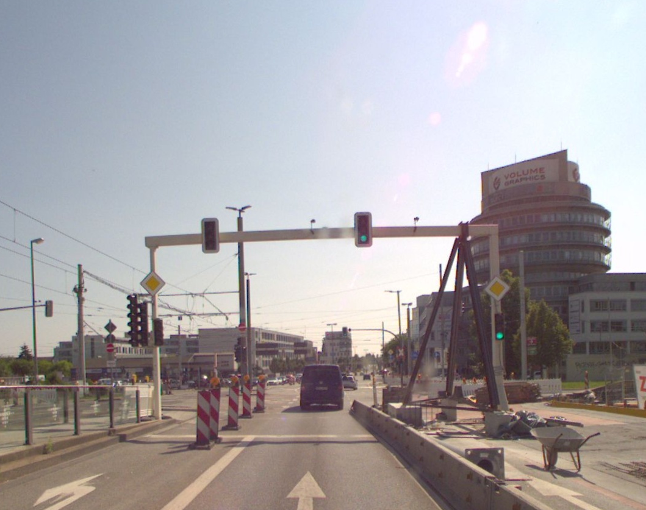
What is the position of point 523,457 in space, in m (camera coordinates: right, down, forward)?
(3.73, 3.73, 10.67)

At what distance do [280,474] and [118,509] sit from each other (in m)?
2.80

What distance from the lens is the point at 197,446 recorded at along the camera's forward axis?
11738 millimetres

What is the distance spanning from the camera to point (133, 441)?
1277cm

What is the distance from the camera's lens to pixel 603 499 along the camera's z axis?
6704mm

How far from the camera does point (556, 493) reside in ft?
23.1

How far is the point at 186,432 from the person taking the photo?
590 inches

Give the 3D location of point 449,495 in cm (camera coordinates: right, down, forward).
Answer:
(151, 284, 673)

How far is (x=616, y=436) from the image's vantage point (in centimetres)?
1322

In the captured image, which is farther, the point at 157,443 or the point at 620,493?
the point at 157,443

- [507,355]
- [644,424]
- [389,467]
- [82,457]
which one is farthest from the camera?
[507,355]

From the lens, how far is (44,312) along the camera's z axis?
124 ft

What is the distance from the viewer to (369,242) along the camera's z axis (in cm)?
1847

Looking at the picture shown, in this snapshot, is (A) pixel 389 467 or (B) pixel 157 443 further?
(B) pixel 157 443

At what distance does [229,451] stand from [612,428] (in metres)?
9.94

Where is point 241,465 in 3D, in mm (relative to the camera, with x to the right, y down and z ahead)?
(-1415, 3538, 9635)

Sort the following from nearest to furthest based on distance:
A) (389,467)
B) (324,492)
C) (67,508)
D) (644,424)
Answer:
(67,508)
(324,492)
(389,467)
(644,424)

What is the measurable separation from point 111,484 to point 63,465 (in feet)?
7.37

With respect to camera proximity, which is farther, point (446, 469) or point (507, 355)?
point (507, 355)

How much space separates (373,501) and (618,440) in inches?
331

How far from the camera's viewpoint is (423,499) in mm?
6663

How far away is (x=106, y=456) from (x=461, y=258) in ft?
40.9

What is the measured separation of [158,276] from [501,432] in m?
11.1
